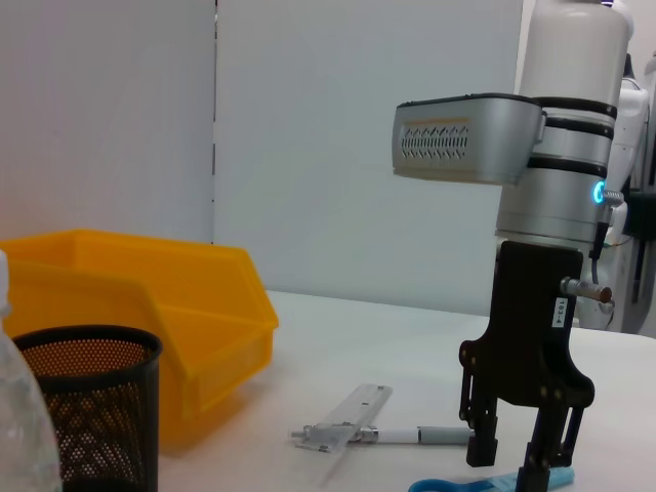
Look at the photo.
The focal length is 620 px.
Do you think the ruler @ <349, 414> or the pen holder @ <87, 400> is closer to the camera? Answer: pen holder
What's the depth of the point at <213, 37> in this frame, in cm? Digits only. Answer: 85.0
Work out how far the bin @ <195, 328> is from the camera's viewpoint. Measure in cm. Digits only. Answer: 54.2
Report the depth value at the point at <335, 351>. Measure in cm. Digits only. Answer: 64.6
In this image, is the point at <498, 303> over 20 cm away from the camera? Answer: yes
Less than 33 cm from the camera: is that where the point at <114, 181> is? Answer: no
